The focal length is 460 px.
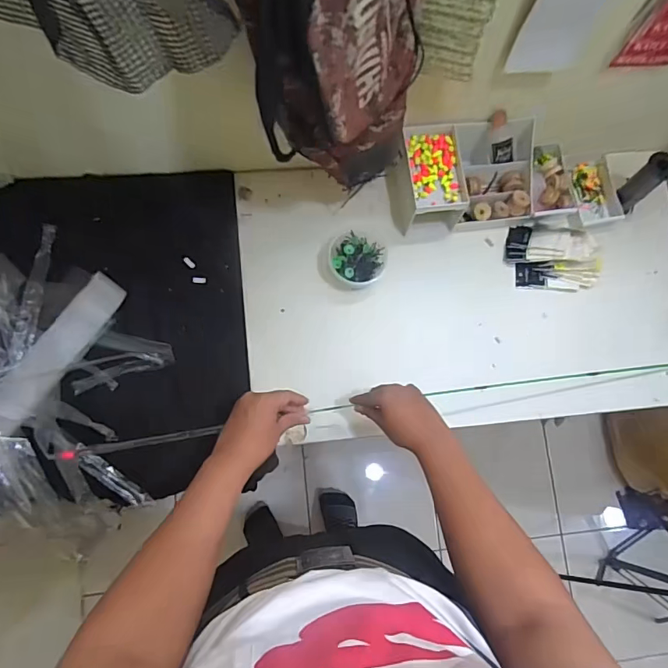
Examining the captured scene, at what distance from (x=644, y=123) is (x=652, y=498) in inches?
39.82

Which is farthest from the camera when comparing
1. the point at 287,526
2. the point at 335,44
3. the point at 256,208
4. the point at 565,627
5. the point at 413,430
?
the point at 287,526

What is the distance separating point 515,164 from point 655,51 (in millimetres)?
226

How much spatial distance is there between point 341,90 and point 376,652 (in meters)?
0.523

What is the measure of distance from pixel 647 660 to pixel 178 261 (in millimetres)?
1891

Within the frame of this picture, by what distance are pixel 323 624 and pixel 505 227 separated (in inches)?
30.04

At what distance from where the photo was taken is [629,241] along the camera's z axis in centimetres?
86.9

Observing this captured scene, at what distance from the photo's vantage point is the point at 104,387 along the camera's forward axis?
73.8cm

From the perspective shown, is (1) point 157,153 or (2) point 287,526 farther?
(2) point 287,526

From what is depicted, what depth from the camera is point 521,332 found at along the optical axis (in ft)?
2.775

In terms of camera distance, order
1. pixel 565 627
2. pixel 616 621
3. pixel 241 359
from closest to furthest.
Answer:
1. pixel 565 627
2. pixel 241 359
3. pixel 616 621

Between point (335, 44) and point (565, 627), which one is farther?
point (335, 44)

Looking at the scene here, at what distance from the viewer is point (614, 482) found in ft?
4.608

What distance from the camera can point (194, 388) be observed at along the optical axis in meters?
0.748

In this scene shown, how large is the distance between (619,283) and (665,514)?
0.810 m

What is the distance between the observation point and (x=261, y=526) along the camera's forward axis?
1.306 meters

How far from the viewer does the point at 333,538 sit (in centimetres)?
129.4

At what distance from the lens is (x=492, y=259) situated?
2.817ft

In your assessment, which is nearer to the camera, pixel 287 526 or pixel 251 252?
pixel 251 252

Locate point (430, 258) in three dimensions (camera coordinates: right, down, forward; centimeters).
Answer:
(17.9, -13.1, 86.7)

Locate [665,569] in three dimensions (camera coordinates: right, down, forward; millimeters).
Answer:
(938, 668, 1190)

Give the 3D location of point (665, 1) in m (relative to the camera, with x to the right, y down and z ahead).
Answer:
(0.414, -0.405, 0.625)

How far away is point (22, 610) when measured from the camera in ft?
3.437
